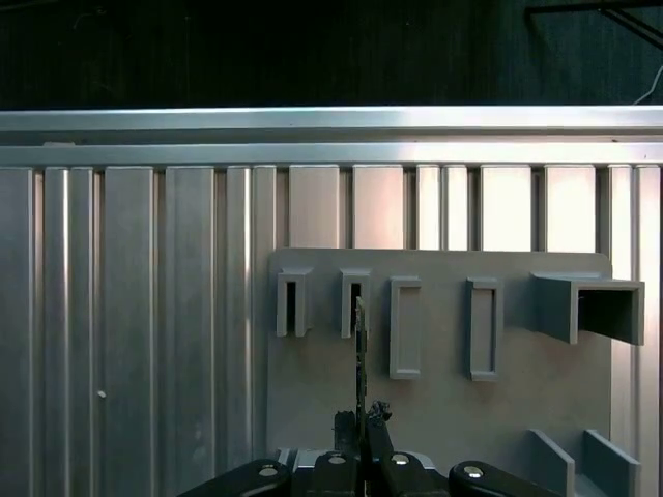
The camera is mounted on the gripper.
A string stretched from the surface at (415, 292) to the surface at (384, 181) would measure 7.1 cm.
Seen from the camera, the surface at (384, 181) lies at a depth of 25.4 cm.
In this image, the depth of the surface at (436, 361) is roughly 24.8 cm.
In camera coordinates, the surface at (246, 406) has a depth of 25.8 cm.
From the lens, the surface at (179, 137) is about 25.9 cm away.
